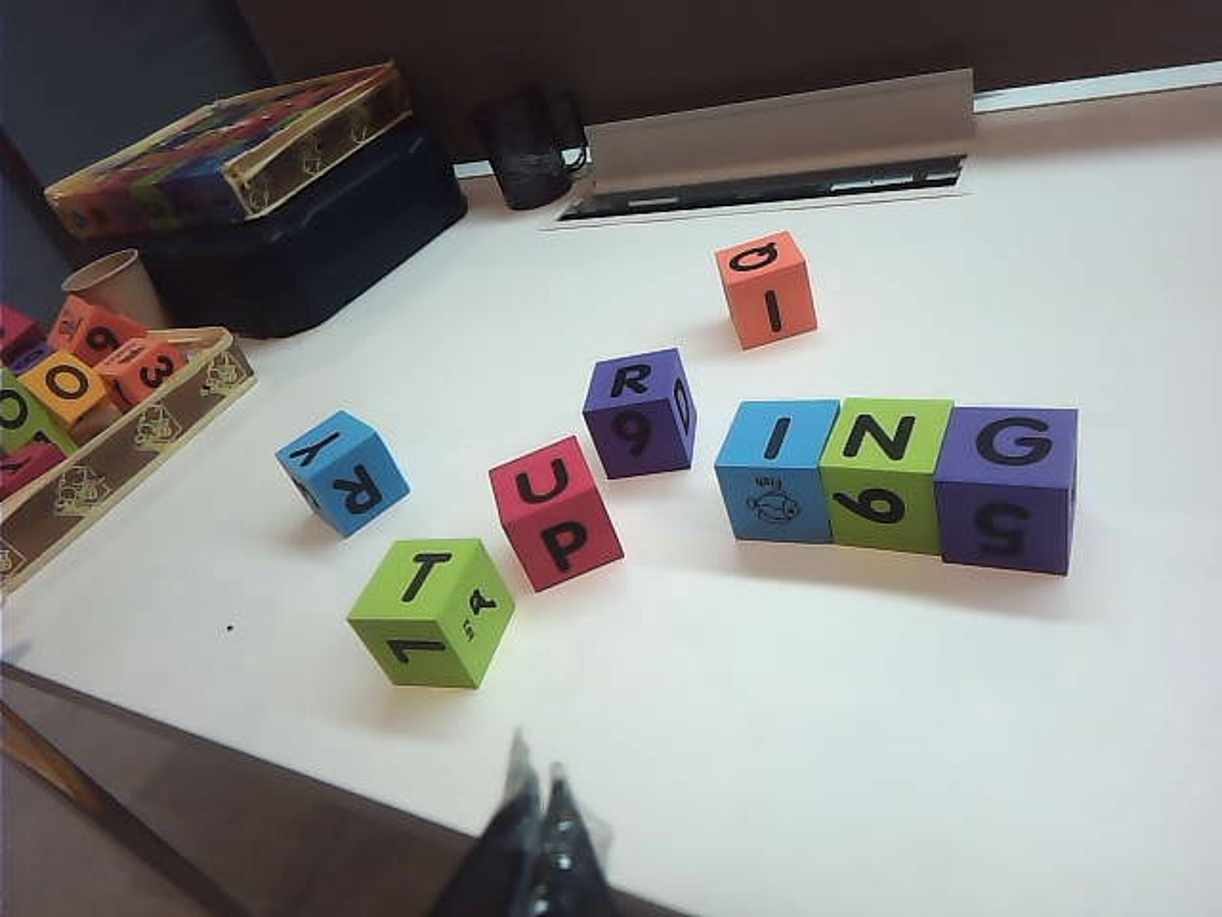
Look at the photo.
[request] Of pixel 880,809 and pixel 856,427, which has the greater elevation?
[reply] pixel 856,427
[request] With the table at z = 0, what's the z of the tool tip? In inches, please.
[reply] 8.9
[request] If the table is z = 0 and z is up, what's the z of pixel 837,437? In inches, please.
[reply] 2.0
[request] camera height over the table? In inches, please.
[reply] 12.1
